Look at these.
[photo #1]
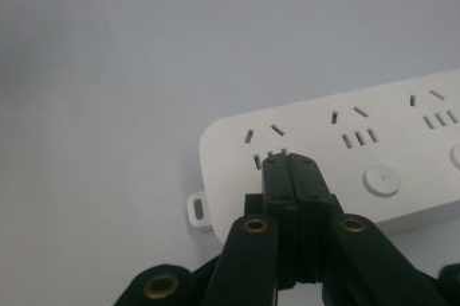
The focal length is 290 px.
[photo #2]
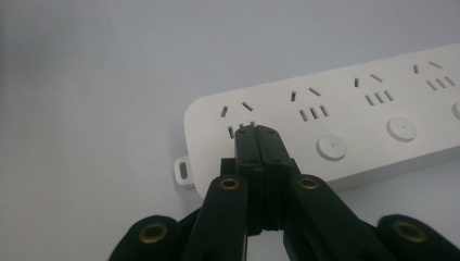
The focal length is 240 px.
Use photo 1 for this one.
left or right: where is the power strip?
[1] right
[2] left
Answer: 1
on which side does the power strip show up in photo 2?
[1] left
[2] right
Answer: 2
